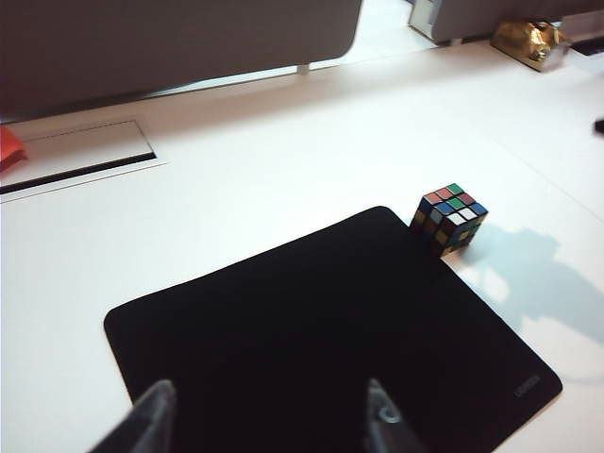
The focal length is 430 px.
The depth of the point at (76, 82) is 57.6 cm.
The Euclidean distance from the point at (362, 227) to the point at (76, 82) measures 42.7 cm.
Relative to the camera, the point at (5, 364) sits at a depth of 36.9 cm.
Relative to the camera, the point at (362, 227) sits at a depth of 53.7 cm.
